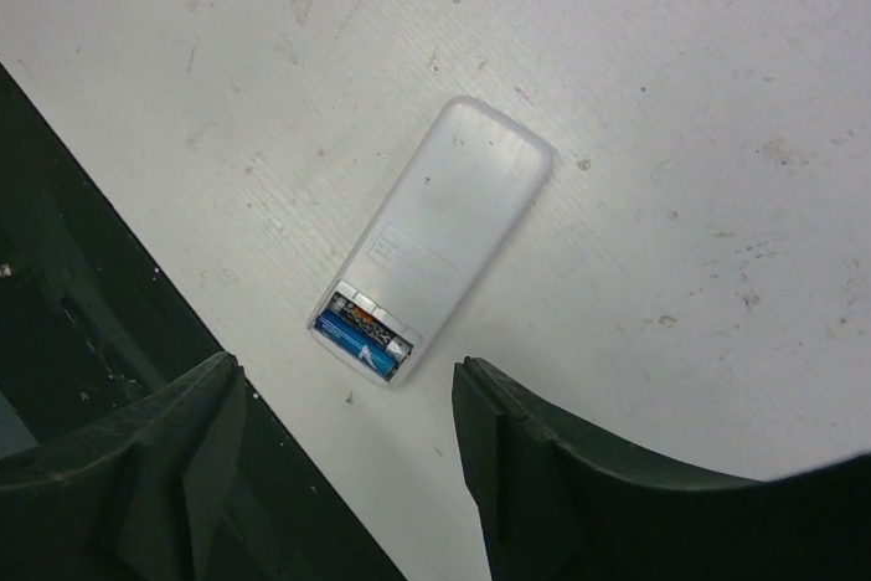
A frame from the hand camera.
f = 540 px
Query: Determine the length of the white remote control. In cm, please.
Result: 13.1 centimetres
Query: Distance, the dark battery at (379, 325) to the black mounting bar at (72, 309)? In cm, please.
Result: 18.2 centimetres
Query: Hey, how wide's the white remote control? In cm, please.
Result: 5.4 centimetres
